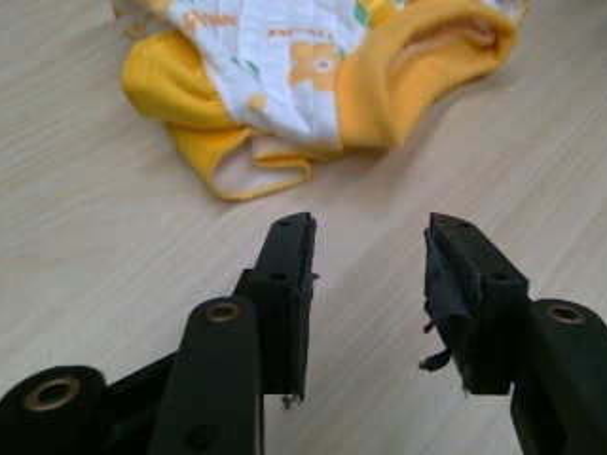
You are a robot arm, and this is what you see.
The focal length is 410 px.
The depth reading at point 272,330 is 0.076m.
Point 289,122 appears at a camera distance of 0.160m.
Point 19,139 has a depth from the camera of 0.187m.
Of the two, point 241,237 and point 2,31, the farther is point 2,31.
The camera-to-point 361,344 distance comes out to 0.143m.
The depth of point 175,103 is 0.156m.
